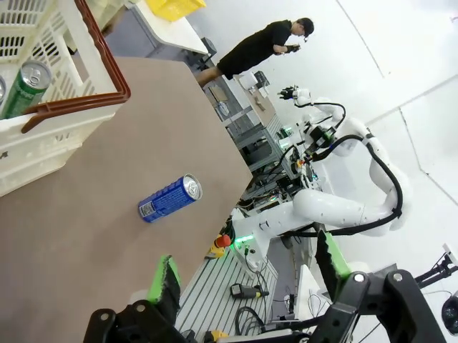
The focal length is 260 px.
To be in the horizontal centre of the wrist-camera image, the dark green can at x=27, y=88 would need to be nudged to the right.
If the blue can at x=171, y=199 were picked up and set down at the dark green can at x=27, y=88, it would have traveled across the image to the left.
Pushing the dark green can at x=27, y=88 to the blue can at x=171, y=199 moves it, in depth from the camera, farther
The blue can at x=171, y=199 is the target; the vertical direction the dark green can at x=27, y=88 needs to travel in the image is down.
